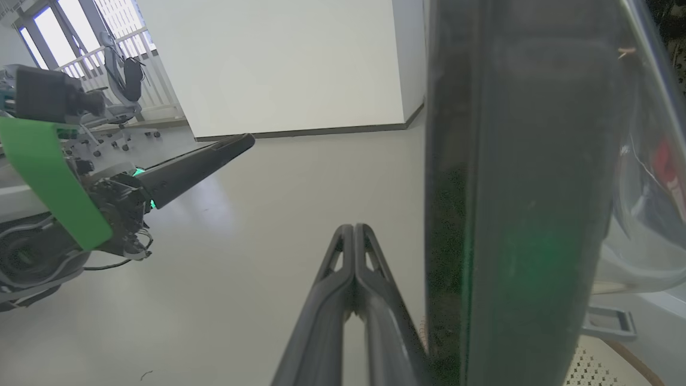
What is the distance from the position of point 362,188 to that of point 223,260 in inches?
21.65

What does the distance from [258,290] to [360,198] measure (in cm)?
48.0

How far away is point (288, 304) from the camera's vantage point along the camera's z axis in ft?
2.27

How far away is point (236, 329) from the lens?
65.7 centimetres

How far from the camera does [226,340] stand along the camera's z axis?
63.5 centimetres

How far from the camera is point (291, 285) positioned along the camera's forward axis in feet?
2.45

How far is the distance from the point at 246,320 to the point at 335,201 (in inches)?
20.41

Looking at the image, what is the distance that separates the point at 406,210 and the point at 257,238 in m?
0.49

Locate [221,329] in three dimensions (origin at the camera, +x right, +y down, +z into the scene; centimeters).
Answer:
(-27.4, 30.9, 66.5)

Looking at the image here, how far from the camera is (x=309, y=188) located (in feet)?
4.02

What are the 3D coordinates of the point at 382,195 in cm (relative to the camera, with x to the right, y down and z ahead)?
(14.4, 1.1, 105.0)

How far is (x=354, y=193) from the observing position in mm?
1112

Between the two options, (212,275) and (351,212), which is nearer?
(212,275)

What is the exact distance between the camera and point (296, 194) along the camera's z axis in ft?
3.92

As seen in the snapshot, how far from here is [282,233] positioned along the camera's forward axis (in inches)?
38.00

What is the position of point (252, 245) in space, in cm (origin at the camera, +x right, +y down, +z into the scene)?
(-28.6, 16.8, 93.6)

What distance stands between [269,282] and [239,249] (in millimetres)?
211

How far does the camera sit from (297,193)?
1203 mm

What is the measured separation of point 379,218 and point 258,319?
44.9cm
